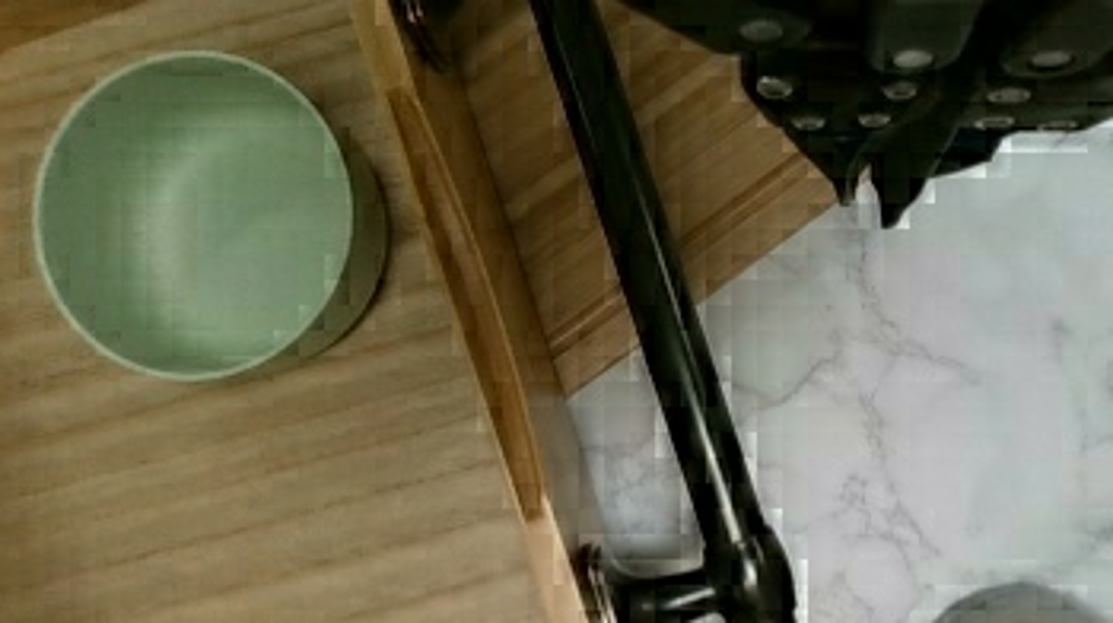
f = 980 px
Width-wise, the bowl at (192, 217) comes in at 4.6 inches.
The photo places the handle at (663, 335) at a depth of 12.7 inches.
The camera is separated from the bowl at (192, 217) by 15.1 inches.
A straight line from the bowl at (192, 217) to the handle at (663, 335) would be 7.9 inches long.
